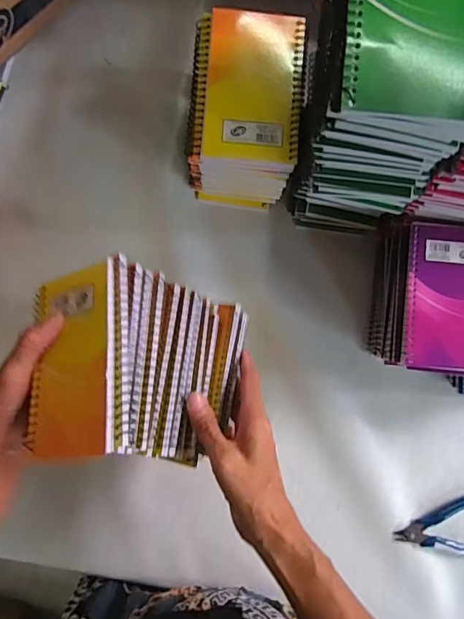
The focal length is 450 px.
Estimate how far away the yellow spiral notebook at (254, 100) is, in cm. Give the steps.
Endpoints: (244, 9), (244, 160)
Real size ≈ 13.0 cm
Apparent size = 160 - 9 = 151 px
Distance = focal length * real size / apparent size = 450 * 13.0 / 151 = 38.7 cm
